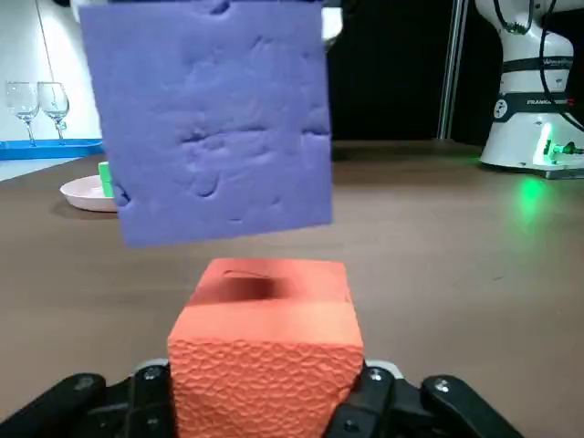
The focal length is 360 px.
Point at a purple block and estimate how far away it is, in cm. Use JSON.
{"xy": [214, 119], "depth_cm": 8.6}
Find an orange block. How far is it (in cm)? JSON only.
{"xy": [265, 351], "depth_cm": 10.5}
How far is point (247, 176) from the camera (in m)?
0.09
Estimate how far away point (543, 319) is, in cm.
22.1
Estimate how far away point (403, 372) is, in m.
0.18
